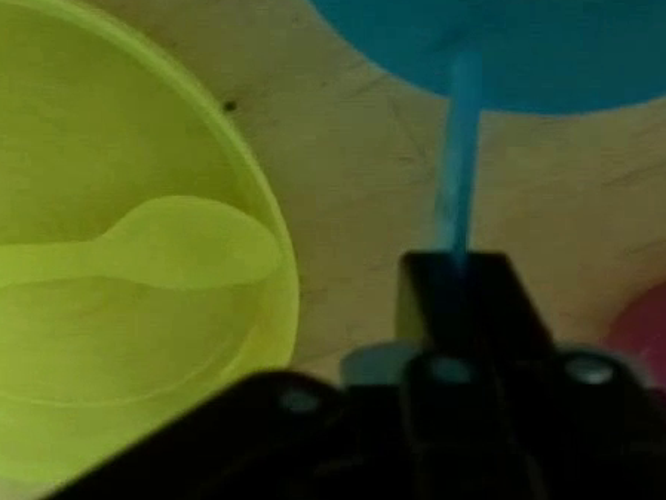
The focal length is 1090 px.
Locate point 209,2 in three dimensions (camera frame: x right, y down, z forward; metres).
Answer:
(-0.032, -0.065, 0.281)

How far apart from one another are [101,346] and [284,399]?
24.8cm

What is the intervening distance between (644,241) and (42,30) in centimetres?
17.5

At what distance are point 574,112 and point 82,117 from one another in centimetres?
14.1

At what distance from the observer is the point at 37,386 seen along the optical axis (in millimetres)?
372

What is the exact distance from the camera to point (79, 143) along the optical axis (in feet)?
1.017

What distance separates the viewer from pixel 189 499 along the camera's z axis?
0.103m

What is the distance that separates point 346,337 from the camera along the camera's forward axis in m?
0.343

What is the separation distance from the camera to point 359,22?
0.774 feet

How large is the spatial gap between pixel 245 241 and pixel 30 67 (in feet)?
0.254

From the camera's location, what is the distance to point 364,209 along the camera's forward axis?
313 millimetres

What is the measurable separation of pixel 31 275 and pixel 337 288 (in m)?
0.094

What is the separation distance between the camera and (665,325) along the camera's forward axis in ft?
0.971

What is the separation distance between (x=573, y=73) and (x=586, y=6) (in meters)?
0.024

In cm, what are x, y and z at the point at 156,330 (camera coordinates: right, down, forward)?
(-5.7, 2.6, 34.9)

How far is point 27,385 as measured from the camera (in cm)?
37.3

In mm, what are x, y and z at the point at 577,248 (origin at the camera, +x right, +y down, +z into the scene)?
(68, -1, 312)

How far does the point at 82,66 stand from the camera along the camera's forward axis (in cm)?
29.5
